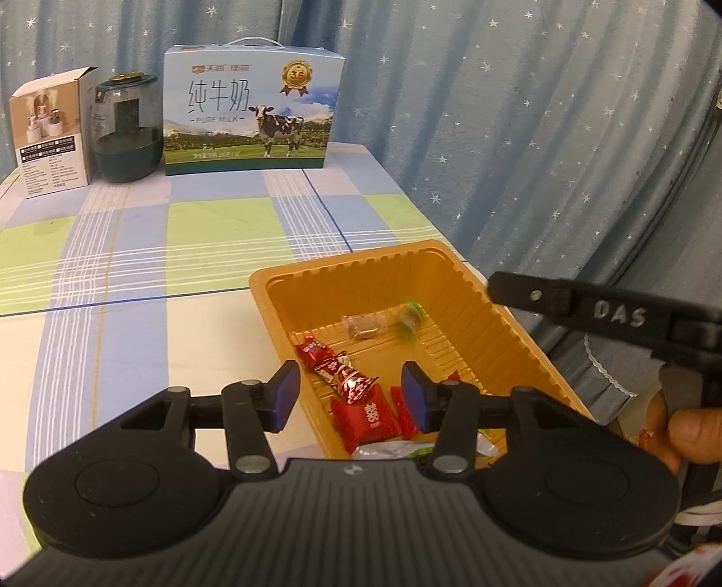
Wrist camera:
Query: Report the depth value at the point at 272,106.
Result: ~0.457m
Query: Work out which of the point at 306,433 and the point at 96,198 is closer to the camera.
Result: The point at 306,433
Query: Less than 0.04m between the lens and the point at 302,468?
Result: Nope
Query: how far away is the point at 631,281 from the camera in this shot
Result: ~0.885m
